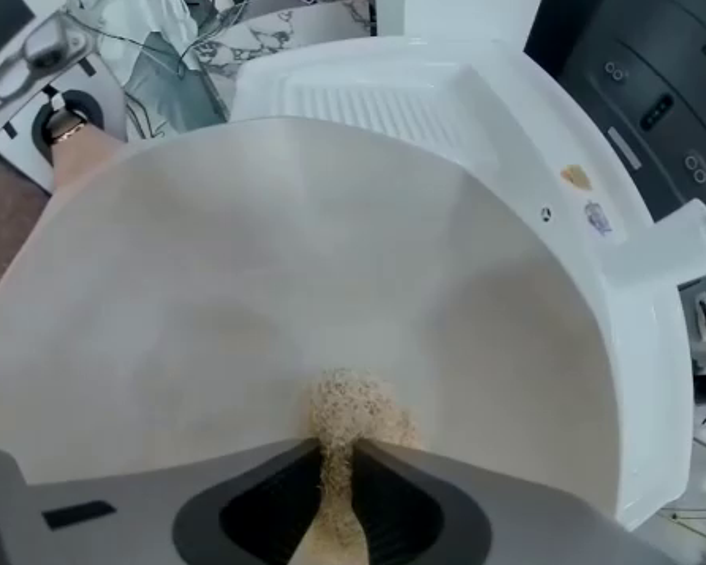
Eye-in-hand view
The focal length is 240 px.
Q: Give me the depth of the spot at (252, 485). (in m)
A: Approx. 0.050 m.
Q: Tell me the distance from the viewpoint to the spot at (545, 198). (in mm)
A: Approx. 239 mm.
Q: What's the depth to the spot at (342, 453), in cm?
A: Approx. 9.3 cm.
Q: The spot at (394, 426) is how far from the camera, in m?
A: Approx. 0.107 m.
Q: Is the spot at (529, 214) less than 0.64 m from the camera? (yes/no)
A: Yes.
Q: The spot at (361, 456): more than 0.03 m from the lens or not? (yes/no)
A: Yes.
